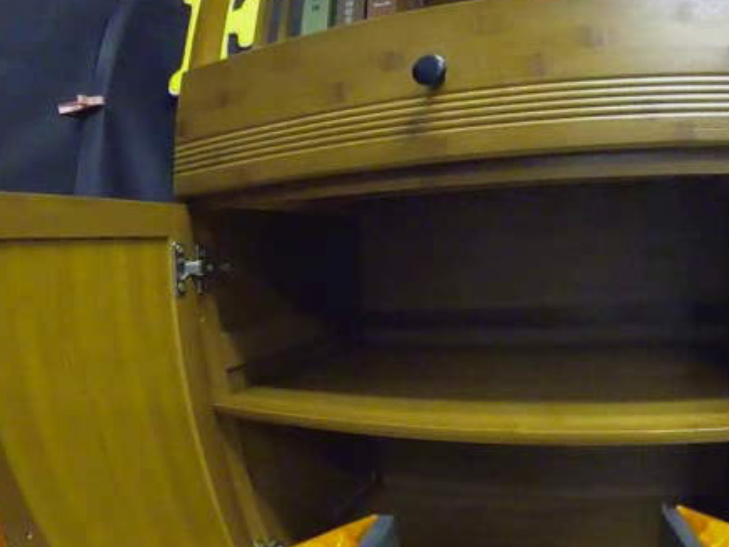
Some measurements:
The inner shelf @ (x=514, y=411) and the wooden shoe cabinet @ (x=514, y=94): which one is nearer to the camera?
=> The wooden shoe cabinet is closest.
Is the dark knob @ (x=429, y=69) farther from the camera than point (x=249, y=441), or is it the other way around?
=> Point (x=249, y=441) lies farther out.
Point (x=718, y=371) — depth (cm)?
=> About 48.6 centimetres from the camera.
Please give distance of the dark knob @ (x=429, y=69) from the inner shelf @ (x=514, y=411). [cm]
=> About 34.5 centimetres, straight-line.
